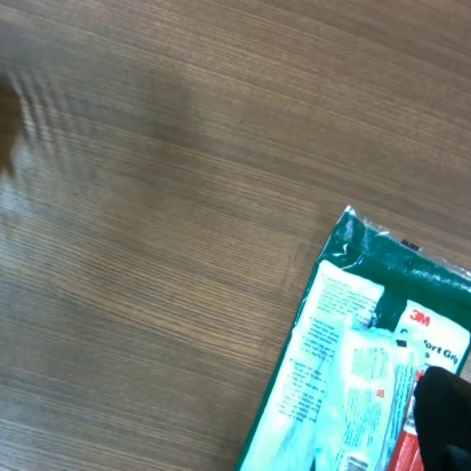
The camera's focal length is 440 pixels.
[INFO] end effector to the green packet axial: 206 millimeters.
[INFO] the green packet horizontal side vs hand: Right.
